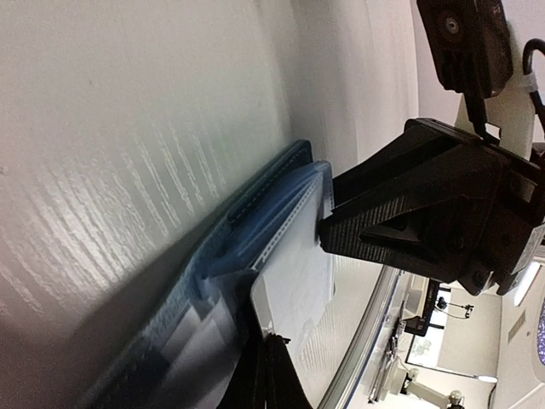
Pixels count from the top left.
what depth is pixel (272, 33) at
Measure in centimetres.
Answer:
Approximately 9.6cm.
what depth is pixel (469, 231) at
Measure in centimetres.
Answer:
Approximately 10.8cm.
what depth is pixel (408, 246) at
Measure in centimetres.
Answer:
Approximately 12.1cm.
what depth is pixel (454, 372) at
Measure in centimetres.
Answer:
Approximately 346.7cm.
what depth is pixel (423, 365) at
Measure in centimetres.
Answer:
Approximately 377.3cm.
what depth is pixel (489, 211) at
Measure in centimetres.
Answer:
Approximately 10.0cm.
